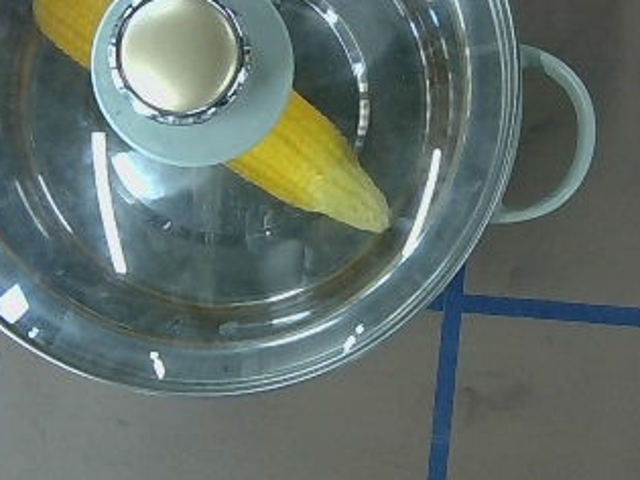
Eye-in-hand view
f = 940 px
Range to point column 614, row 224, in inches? Looks like 19.4 in.
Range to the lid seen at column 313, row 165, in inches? Looks like 16.1 in.
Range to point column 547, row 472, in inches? Looks like 19.6 in.
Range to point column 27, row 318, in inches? Looks like 14.9 in.
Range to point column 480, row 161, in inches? Looks like 14.6 in.
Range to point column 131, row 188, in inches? Looks like 17.5 in.
